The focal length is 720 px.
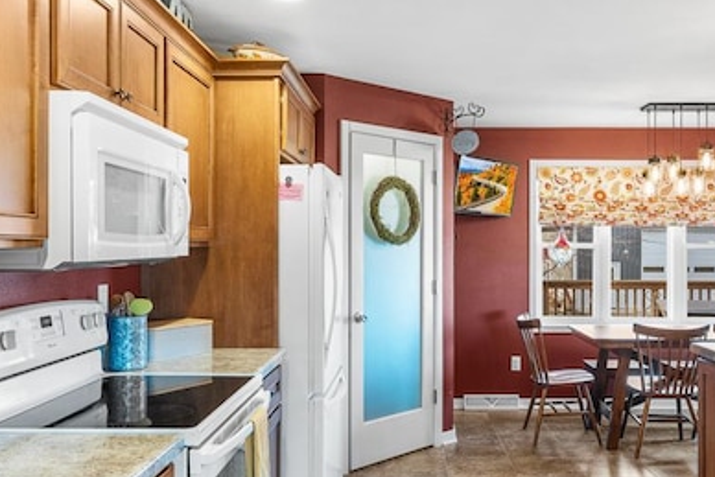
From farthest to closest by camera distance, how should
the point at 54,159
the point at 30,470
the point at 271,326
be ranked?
the point at 271,326 → the point at 54,159 → the point at 30,470

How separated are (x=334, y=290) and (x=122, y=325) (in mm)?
1098

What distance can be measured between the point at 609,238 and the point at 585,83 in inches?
74.7

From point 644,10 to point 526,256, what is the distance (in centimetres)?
290

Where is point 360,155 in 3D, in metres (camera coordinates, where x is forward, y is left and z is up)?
(4.49, -0.02, 0.50)

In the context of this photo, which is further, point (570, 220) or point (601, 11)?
point (570, 220)

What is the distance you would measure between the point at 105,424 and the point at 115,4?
1.25 metres

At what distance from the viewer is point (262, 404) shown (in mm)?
2414

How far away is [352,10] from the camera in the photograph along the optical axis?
335cm

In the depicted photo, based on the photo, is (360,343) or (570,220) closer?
(360,343)

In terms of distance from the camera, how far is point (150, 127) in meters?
2.29

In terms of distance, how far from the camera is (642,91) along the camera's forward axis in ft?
15.6

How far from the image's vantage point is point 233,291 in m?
3.24

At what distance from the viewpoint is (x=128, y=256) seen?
2.16m

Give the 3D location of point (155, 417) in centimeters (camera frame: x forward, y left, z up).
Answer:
(192, 53, -47)

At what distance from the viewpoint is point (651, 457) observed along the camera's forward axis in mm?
4405

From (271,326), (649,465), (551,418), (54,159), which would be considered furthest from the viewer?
(551,418)

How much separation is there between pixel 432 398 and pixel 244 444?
9.29 feet

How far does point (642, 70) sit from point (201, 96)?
8.64 feet

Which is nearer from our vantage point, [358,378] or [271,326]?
[271,326]

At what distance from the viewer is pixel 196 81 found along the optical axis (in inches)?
120

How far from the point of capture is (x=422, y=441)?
4.73 m

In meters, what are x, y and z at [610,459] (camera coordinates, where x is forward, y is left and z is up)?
(4.39, -1.60, -1.40)
